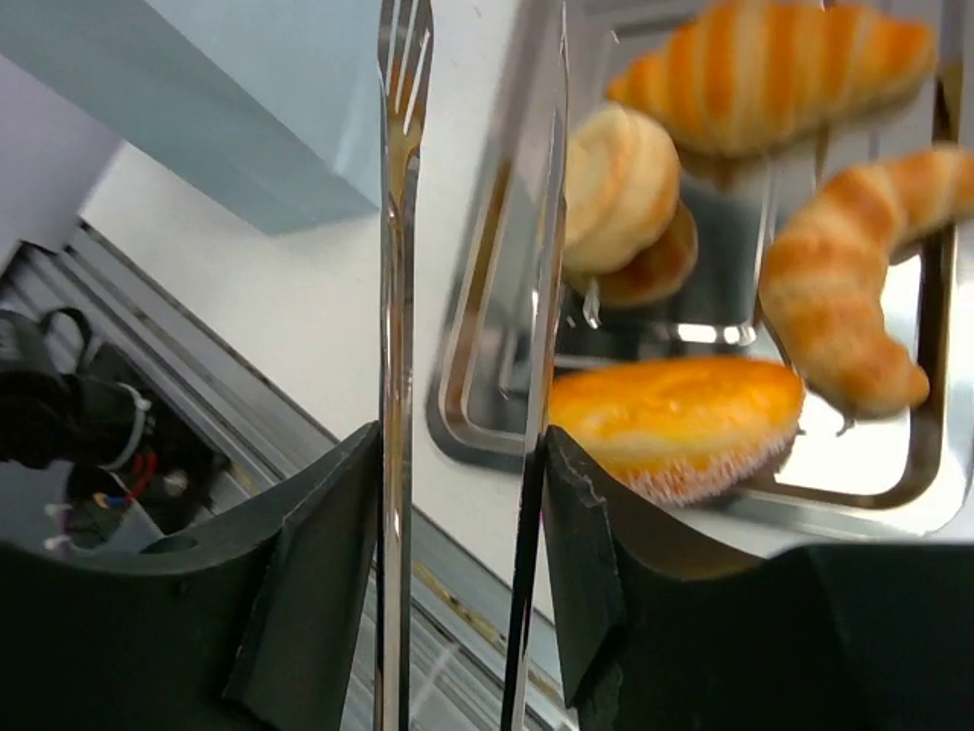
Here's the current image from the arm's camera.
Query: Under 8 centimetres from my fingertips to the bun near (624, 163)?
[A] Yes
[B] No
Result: [B] No
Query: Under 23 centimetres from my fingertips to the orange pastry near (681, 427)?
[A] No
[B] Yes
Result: [B] Yes
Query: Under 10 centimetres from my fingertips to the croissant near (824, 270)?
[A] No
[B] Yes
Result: [A] No
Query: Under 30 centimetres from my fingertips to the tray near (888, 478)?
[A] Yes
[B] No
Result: [A] Yes
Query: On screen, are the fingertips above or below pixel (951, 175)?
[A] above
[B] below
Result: [B] below
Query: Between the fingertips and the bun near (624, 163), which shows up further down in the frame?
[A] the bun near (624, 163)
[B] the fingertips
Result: [B] the fingertips
